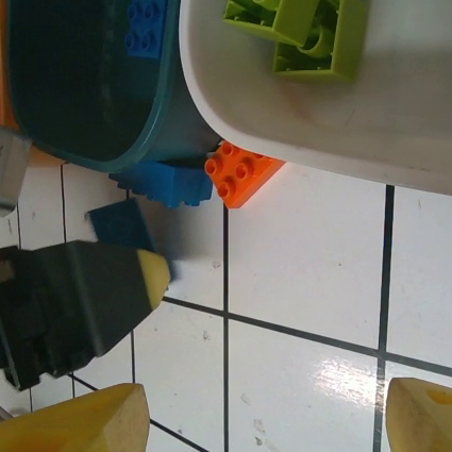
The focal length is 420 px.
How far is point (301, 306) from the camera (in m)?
0.22
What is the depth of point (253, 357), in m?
0.25
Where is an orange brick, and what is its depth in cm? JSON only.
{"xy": [244, 172], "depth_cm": 22.3}
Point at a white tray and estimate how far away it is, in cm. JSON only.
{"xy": [427, 128], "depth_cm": 17.2}
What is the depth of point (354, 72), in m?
0.18
